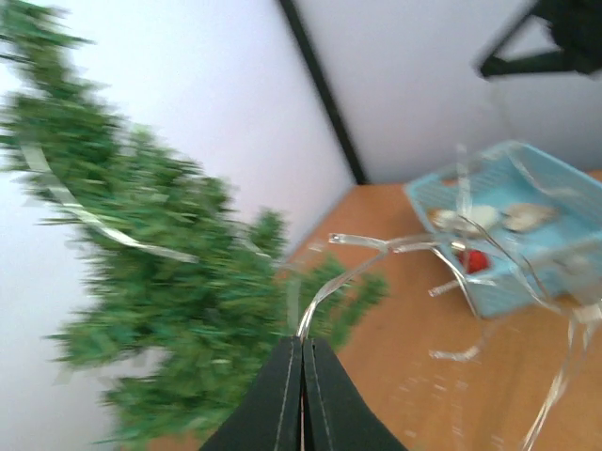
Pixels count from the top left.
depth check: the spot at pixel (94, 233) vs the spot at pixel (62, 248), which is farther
the spot at pixel (62, 248)

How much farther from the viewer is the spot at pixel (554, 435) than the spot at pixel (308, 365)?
around 0.267 m

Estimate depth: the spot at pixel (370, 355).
around 0.511 m

